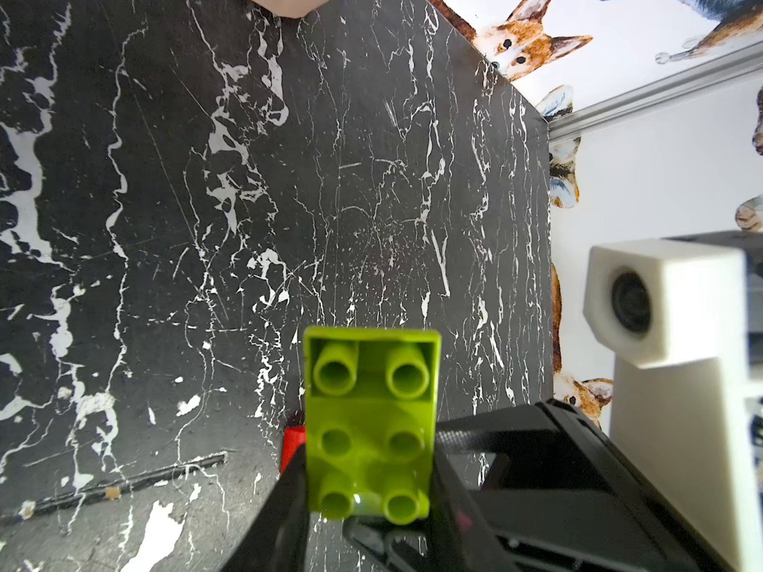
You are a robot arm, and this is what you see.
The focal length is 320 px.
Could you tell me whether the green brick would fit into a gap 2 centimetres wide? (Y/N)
N

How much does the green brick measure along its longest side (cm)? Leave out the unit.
4.6

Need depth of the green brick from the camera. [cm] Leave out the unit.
8.0

